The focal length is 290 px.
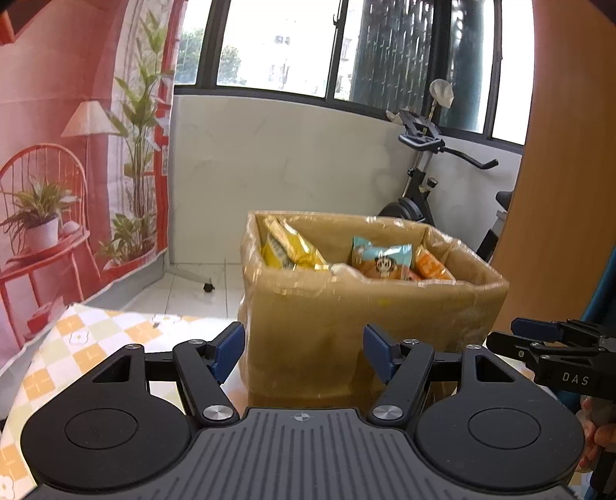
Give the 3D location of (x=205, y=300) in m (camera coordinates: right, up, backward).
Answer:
(-0.487, -0.211, -1.349)

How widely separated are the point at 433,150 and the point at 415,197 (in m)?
0.268

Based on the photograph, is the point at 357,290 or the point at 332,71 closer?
the point at 357,290

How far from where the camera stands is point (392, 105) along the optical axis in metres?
1.656

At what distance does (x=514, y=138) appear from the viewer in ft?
3.572

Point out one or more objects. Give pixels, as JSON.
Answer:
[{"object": "cardboard box", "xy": [362, 319]}]

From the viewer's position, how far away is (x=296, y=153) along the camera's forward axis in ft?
5.011

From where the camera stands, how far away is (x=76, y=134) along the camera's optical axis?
64.7cm

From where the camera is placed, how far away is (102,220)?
884 millimetres

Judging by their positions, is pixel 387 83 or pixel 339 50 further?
pixel 387 83

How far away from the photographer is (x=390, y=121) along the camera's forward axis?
1.571 meters

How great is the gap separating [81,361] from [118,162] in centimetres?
86.2

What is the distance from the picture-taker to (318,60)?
1437mm

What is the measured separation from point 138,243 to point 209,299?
17.69 inches

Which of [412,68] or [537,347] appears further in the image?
[412,68]

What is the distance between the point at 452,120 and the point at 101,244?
204.9 centimetres

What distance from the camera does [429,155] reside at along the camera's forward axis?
4.100 ft

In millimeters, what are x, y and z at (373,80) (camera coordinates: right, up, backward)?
(452, 1151, -1560)
